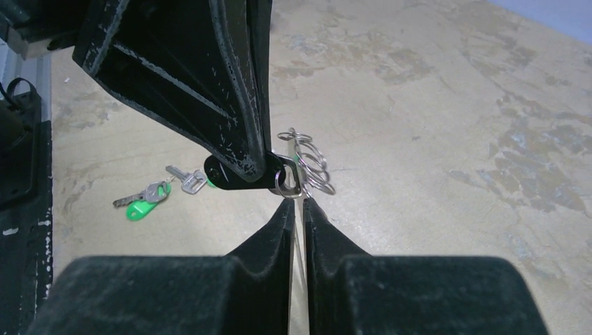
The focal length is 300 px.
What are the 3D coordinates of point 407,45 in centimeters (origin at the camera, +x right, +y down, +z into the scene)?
(15.8, -19.0, 44.9)

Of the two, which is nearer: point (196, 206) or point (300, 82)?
point (196, 206)

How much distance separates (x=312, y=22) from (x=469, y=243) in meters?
0.423

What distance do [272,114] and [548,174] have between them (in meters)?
0.296

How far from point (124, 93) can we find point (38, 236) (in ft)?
0.829

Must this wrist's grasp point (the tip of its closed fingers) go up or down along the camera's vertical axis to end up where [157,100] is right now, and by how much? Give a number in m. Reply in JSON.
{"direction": "up", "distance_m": 0.045}

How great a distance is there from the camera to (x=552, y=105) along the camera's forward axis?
0.352 metres

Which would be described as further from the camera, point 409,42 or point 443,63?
point 409,42

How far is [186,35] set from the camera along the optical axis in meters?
0.107

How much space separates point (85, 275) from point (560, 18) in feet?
2.156

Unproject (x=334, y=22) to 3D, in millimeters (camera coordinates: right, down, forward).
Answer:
(55, -251, 505)

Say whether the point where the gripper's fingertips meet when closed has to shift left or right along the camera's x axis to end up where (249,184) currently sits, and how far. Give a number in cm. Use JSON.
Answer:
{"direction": "left", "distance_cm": 2.5}

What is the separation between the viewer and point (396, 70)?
411mm

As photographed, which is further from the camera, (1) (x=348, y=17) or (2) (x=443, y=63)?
(1) (x=348, y=17)

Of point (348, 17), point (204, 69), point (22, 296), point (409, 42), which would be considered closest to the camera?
point (204, 69)

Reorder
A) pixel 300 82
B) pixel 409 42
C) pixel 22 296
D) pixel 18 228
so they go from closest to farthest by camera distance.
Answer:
pixel 22 296 < pixel 18 228 < pixel 300 82 < pixel 409 42

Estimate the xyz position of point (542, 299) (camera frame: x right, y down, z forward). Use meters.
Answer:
(0.179, 0.094, 0.223)

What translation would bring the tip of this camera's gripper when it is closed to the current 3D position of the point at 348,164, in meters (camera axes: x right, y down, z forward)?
(0.050, -0.024, 0.164)

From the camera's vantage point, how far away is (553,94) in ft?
1.193

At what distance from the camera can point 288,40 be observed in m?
0.477

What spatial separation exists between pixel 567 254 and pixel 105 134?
484 millimetres

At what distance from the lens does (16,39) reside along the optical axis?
93mm

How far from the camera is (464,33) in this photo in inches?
18.22

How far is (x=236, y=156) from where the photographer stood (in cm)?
13.9

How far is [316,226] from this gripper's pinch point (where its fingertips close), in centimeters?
4.7

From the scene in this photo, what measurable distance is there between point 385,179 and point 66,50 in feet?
1.826

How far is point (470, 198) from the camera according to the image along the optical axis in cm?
28.0
